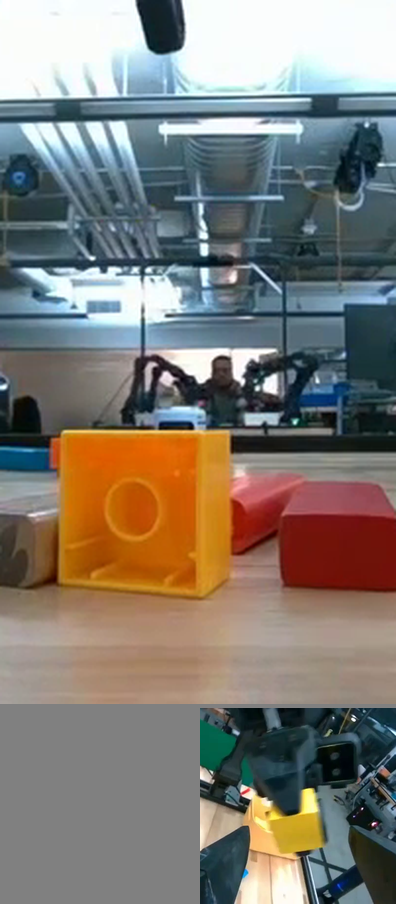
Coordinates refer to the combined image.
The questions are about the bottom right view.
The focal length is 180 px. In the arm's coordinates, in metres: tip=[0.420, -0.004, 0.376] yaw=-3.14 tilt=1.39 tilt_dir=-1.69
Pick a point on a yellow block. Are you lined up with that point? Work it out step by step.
Yellow block: pixel (296, 823)
Going straight down, the gripper lands at: (304, 834)
Gap right in the image ≈ -0.009 m
Gap up in the image ≈ 0.001 m
Image right, in the arm's axes = (cos(yaw), sin(yaw)) = (cos(-3.14), sin(-3.14)) = (-1.000, -0.002)
Image up, in the arm's axes = (-sin(yaw), cos(yaw)) = (0.002, -1.000)
Move = gap right × image right + gap up × image up = -0.009 × (-1.000, -0.002) + 0.001 × (0.002, -1.000) = (0.009, -0.001) m
New position = tip + move = (0.420, -0.004) + (0.009, -0.001) = (0.429, -0.005) m
Length of the move = √(0.009² + (-0.001)²) = 0.009 m
Lined up (within 0.02 m)? 0.009 < 0.02, so yes
